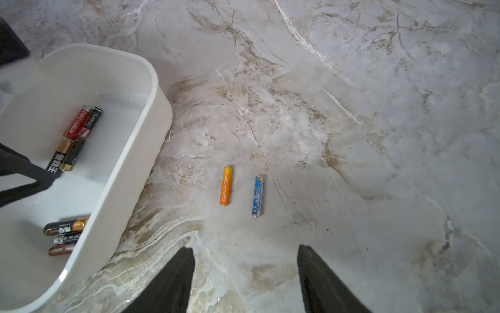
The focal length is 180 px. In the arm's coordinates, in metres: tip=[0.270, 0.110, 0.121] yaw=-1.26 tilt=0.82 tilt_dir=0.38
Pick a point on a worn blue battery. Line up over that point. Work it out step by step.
Worn blue battery: at (259, 179)
Where the gripper would land: (255, 239)
Gap right in the picture ≈ 0.006 m
Gap up in the picture ≈ 0.061 m
Picture right, in the arm's axes = (cos(yaw), sin(yaw)) = (cos(-1.26), sin(-1.26)) = (0.306, -0.952)
Picture up, in the arm's axes = (-sin(yaw), cos(yaw)) = (0.952, 0.306)
Move = gap right * picture right + gap up * picture up = 0.006 * (0.306, -0.952) + 0.061 * (0.952, 0.306) = (0.060, 0.013) m
Target = tip + move = (0.270, 0.110) + (0.060, 0.013) = (0.330, 0.123) m
Distance to move = sqrt(0.060^2 + 0.013^2) = 0.061 m
Lined up to begin with (within 0.02 m)? 0.061 >= 0.02, so no
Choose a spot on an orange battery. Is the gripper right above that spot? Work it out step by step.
Orange battery: at (226, 178)
Where the gripper would land: (255, 239)
Gap right in the picture ≈ -0.033 m
Gap up in the picture ≈ 0.063 m
Picture right, in the arm's axes = (cos(yaw), sin(yaw)) = (cos(-1.26), sin(-1.26)) = (0.306, -0.952)
Picture up, in the arm's axes = (-sin(yaw), cos(yaw)) = (0.952, 0.306)
Move = gap right * picture right + gap up * picture up = -0.033 * (0.306, -0.952) + 0.063 * (0.952, 0.306) = (0.050, 0.051) m
Target = tip + move = (0.270, 0.110) + (0.050, 0.051) = (0.320, 0.161) m
Distance to move = sqrt(0.050^2 + 0.051^2) = 0.071 m
Lined up (within 0.02 m)? 0.071 >= 0.02, so no
